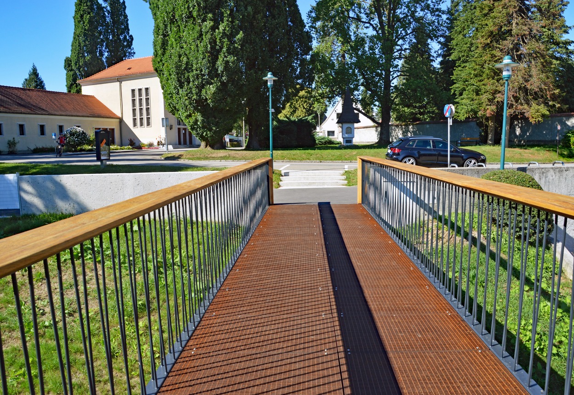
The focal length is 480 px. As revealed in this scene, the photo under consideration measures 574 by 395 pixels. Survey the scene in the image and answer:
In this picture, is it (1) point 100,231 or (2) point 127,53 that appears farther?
(2) point 127,53

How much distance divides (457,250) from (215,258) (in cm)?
676

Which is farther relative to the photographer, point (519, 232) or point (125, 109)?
point (125, 109)

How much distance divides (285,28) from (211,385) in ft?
113

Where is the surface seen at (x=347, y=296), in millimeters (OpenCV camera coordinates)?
(593, 970, 4676)

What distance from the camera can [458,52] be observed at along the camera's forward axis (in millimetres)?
37781

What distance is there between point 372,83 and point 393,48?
3157 millimetres

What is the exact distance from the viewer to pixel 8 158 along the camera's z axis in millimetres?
32031

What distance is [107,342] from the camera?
249 centimetres

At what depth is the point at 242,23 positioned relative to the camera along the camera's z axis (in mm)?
31375

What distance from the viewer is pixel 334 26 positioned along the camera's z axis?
1569 inches

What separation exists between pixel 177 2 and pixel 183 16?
1.03m

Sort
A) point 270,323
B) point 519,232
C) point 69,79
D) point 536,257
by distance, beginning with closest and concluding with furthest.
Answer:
1. point 536,257
2. point 270,323
3. point 519,232
4. point 69,79

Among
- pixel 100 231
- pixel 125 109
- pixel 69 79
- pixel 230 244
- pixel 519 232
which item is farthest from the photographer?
pixel 69 79

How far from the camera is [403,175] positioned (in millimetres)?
7117

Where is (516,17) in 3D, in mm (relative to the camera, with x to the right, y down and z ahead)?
(15545, -12175, 32188)

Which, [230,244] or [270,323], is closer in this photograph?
[270,323]

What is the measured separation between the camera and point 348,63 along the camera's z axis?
3972cm

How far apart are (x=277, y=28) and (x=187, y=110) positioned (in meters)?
8.82

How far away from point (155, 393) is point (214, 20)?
31234 millimetres

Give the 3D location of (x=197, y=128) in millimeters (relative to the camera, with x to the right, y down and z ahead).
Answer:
(-6196, -4754, 32844)

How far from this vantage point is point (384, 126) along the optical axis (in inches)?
1622

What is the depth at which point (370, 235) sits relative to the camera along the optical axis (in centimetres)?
748
